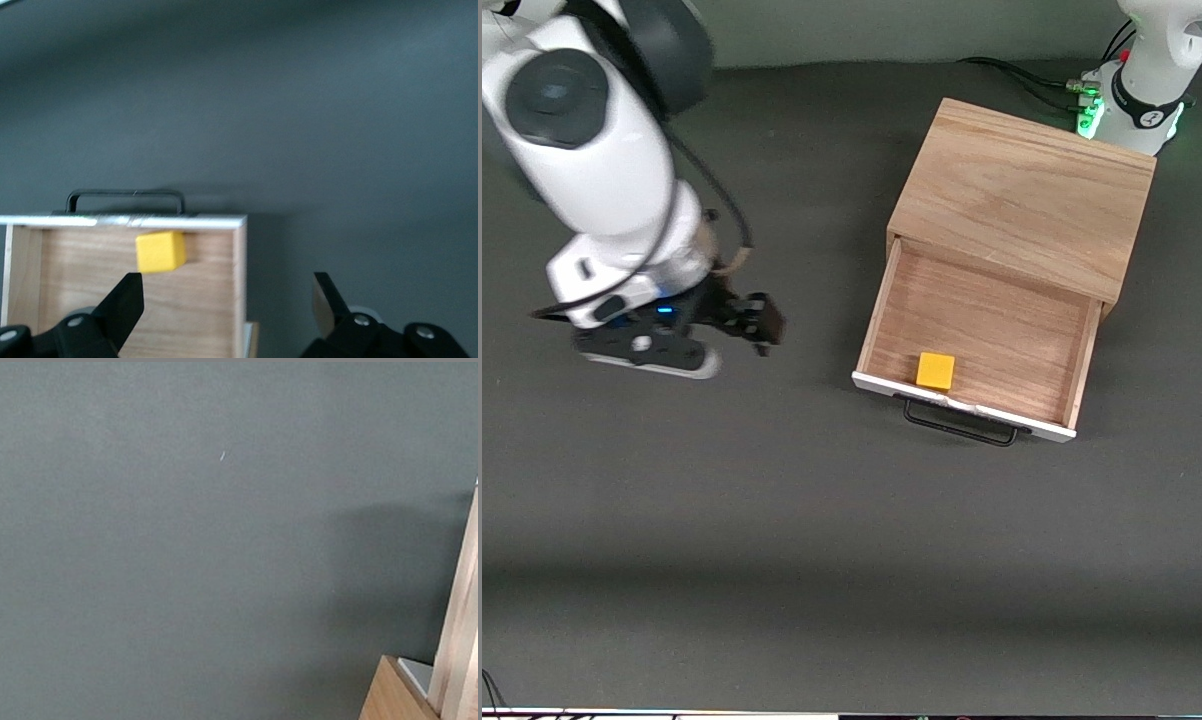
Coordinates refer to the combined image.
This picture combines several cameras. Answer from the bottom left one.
How far from the camera would you say the surface at (463, 508) is? In centimetres, please. Reply in plain English.
Answer: The depth at the surface at (463, 508) is 54.0 cm.
Estimate the camera's range to the surface at (206, 407). In centimetres, please. Reply in plain English.
Answer: By my estimate, the surface at (206, 407) is 53.9 cm from the camera.
So how far away from us is the surface at (191, 423) in this picture? In centimetres, please. Reply in plain English.
Answer: The z-distance from the camera to the surface at (191, 423) is 54.1 cm.
